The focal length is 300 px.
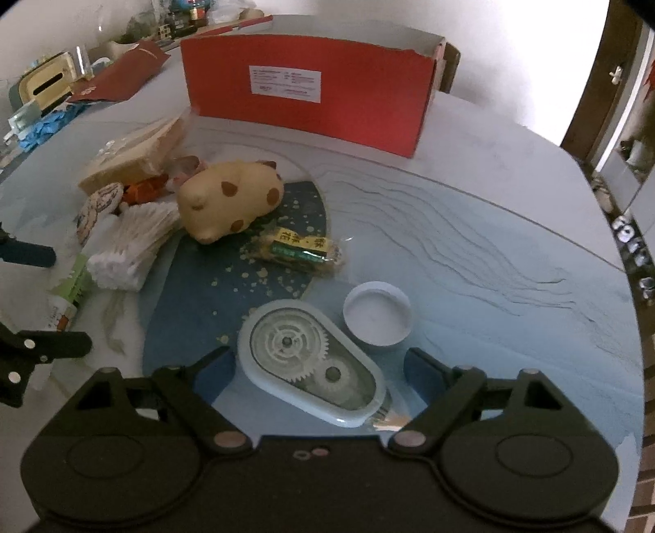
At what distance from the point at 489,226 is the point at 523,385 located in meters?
0.20

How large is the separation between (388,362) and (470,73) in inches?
46.23

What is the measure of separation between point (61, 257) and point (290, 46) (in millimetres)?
282

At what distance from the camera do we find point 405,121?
24.7cm

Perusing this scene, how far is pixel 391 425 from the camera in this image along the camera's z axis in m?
0.14

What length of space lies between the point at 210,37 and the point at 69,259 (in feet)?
0.85

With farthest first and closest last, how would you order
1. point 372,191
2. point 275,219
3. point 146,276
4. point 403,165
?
point 403,165 > point 372,191 > point 275,219 > point 146,276

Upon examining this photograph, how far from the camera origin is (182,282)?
188mm

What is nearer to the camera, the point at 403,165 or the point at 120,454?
the point at 120,454

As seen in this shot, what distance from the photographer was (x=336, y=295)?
0.19 m

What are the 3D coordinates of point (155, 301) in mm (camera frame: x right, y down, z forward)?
(-108, 15, 178)

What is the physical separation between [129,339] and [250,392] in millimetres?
87

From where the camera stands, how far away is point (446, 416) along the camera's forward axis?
0.06m

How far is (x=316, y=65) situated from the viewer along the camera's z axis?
0.757ft

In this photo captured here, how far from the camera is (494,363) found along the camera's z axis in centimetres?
16.1

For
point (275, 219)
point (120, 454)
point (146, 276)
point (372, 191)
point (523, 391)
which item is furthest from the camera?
point (372, 191)

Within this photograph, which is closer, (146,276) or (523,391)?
(523,391)

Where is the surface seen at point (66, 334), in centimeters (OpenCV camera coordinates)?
(-15.2, 3.3, 13.2)

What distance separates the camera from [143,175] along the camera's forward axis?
0.21 metres

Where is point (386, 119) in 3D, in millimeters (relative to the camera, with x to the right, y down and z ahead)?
(61, -150, 253)

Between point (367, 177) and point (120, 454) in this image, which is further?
point (367, 177)

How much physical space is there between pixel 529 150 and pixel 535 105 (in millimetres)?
848

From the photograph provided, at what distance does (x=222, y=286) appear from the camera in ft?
0.61
